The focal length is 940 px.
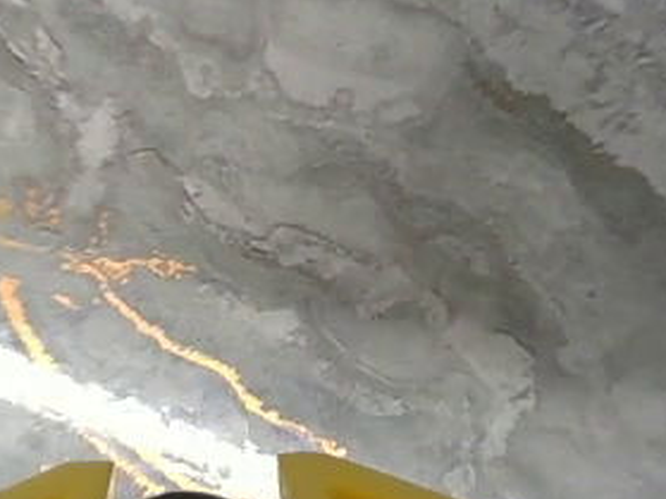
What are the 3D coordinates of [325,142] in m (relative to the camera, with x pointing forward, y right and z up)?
(0.123, -0.001, 0.014)

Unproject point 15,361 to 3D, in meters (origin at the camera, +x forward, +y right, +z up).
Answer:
(0.137, -0.048, -0.017)

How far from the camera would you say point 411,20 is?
0.12 metres

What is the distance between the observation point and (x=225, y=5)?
0.12 m

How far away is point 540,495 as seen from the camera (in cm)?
13.1

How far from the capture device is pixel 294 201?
0.412 ft

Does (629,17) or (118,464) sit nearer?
(629,17)

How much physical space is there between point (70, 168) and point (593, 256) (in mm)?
70

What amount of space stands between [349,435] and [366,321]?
17mm

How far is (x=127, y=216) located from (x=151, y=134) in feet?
0.04

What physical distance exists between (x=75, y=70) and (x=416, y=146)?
4.8 cm

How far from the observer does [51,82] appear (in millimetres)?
126

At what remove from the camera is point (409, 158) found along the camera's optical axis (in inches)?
4.81

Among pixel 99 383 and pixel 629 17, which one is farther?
pixel 99 383

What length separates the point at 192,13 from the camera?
121 millimetres

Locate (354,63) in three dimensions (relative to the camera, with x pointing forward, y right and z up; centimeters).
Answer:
(12.0, 0.3, 2.4)

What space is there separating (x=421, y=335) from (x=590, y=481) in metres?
0.03

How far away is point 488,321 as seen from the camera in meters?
0.13

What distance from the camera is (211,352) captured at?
0.435ft

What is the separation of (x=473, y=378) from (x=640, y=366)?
0.80 inches
